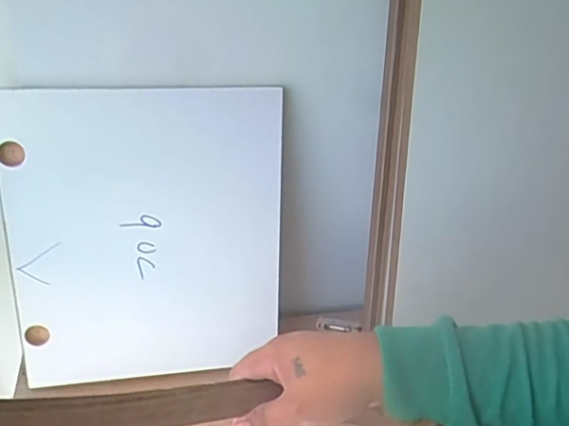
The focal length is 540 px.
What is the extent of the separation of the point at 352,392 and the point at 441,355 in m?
0.07

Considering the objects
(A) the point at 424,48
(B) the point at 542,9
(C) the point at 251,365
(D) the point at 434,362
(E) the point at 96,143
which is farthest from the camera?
(E) the point at 96,143

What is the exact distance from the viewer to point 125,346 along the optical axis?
852 mm

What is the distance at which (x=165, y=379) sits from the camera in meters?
0.88

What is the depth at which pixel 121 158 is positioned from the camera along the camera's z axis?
774 millimetres

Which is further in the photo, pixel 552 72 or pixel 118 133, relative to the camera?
pixel 118 133

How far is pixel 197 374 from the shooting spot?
88.6 cm

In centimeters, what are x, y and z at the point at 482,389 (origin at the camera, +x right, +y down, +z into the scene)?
(13.5, 12.1, 37.7)

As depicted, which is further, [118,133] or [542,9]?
[118,133]

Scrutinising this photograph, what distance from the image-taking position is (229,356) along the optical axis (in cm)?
88.4

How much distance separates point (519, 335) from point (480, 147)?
1.324 feet

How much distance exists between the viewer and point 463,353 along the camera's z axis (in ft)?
1.26

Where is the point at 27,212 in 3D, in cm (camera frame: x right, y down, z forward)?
(-36.2, -0.1, 75.6)

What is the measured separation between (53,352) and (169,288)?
20.4cm

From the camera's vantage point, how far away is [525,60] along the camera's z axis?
616 mm

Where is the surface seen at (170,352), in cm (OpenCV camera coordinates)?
(-18.4, 22.5, 86.8)

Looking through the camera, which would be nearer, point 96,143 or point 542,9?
point 542,9

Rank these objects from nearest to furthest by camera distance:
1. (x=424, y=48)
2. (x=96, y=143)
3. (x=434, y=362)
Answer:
1. (x=434, y=362)
2. (x=424, y=48)
3. (x=96, y=143)

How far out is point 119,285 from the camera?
32.15 inches

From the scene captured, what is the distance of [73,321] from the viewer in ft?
2.70

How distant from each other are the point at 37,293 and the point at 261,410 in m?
0.53

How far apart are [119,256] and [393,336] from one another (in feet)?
1.71

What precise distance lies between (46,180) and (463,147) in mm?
572
